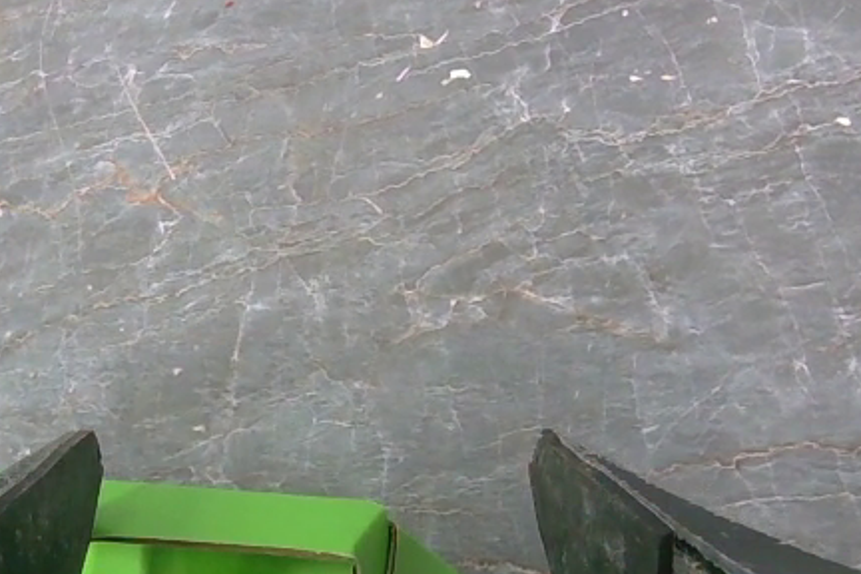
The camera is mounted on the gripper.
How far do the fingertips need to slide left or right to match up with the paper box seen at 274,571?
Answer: 0.8 cm to the left.
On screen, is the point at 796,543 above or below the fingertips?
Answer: Below.
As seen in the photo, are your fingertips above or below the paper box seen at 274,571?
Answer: Above.
